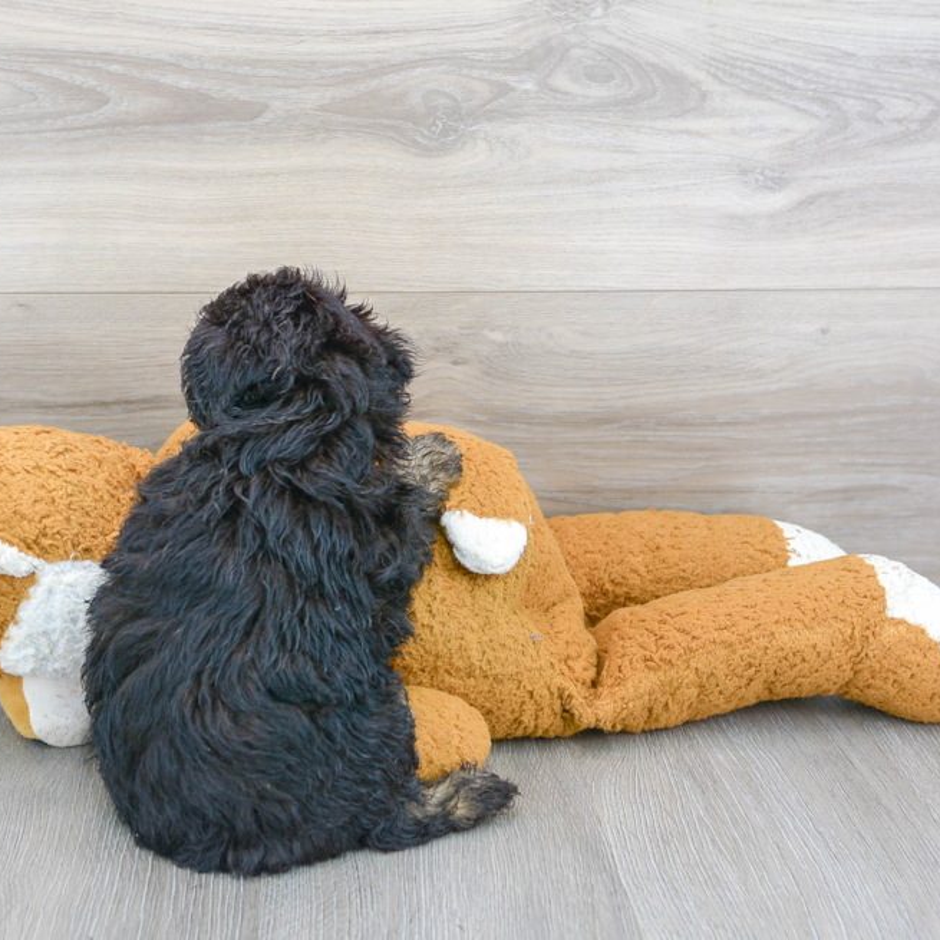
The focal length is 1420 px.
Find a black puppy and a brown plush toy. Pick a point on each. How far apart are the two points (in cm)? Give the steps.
Black puppy: at (274, 600), depth ≈ 68.3 cm
Brown plush toy: at (468, 604), depth ≈ 77.9 cm
Difference across the image ≈ 10.4 cm
Depth difference = 77.9 - 68.3 = 9.6 cm
Distance = sqrt(difference across the image^2 + depth difference^2) = sqrt(10.4^2 + 9.6^2) = 14.2 cm
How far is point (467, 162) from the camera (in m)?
0.90
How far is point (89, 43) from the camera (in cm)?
89.1
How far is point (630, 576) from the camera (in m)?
0.89
